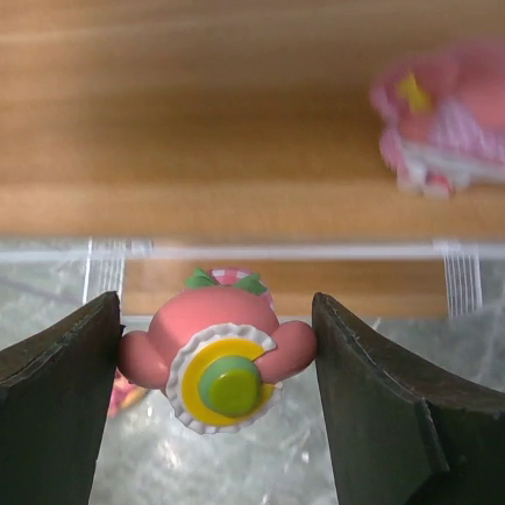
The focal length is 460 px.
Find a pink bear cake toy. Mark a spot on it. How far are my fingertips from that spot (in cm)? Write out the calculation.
Where the fingertips would meet: at (216, 304), depth: about 14.9 cm
Pink bear cake toy: at (473, 111), depth: about 12.1 cm
Forward = object depth - fingertip depth = 12.1 - 14.9 = -2.8 cm
Right of the fingertips: about 6.9 cm
Down from the fingertips: about -5.5 cm
Straight-line distance = sqrt(forward^2 + right^2 + down^2) = sqrt((-2.8)^2 + 6.9^2 + (-5.5)^2) = 9.3 cm
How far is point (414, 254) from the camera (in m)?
0.180
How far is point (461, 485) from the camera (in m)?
0.056
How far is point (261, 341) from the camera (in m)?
0.124
